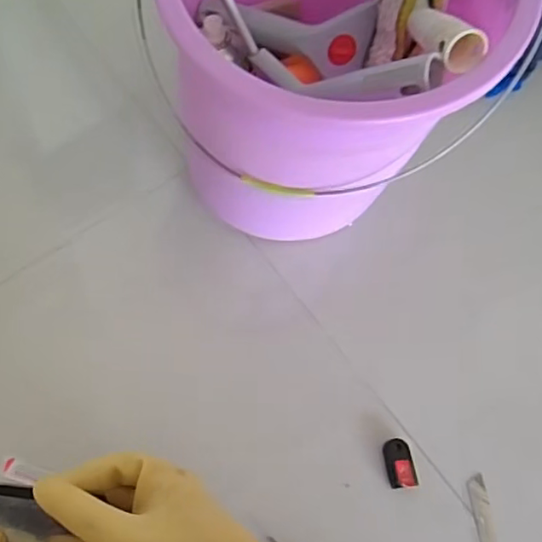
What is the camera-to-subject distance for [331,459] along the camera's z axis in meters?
0.613

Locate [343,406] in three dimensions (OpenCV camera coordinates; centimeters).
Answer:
(7.5, 15.5, 63.7)

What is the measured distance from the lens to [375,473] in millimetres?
608

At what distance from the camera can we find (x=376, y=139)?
21.43 inches

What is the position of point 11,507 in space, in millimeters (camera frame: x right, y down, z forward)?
(-158, 144, 302)

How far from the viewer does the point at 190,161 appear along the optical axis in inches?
27.71

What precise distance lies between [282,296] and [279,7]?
31.0 centimetres

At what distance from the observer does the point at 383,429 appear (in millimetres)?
629

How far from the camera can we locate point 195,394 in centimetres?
64.1

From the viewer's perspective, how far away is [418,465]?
619mm

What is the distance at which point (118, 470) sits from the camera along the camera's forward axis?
0.320m

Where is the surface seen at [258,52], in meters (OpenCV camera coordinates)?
(-0.020, -0.195, 0.567)

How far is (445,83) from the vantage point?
483mm
